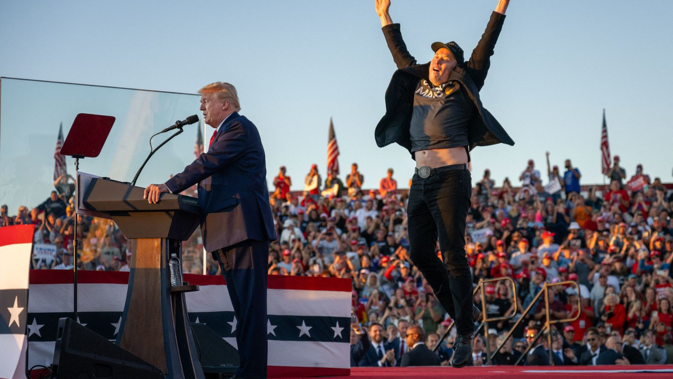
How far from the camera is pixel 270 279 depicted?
255 inches

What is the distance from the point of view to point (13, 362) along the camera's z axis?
4.67 meters

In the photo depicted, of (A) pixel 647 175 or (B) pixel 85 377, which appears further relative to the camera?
(A) pixel 647 175

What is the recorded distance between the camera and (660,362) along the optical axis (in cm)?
1059

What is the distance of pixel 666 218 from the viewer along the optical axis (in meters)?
15.5

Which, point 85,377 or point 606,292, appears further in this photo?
point 606,292

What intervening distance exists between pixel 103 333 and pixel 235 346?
111cm

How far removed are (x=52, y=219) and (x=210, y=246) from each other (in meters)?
2.58

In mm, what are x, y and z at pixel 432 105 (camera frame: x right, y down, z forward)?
(597, -521, 4910)

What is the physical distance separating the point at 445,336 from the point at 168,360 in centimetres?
637

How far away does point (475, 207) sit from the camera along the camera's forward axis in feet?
54.8

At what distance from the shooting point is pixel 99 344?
13.7 feet

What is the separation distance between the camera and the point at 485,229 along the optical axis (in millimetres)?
15211

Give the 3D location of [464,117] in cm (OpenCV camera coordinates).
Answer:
(78, -44, 486)

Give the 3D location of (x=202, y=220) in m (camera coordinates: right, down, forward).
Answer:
(-0.77, 0.18, 4.54)

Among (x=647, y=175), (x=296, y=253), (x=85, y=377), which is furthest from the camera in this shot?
(x=647, y=175)

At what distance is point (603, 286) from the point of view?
1236 centimetres

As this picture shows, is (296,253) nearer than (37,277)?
No

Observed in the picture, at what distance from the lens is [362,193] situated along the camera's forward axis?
59.1 ft

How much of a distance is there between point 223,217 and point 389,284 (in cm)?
914

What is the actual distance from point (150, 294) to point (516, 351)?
24.2ft

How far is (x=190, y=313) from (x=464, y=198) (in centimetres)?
261

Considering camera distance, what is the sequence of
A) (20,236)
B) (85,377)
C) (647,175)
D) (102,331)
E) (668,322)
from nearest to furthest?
(85,377)
(20,236)
(102,331)
(668,322)
(647,175)
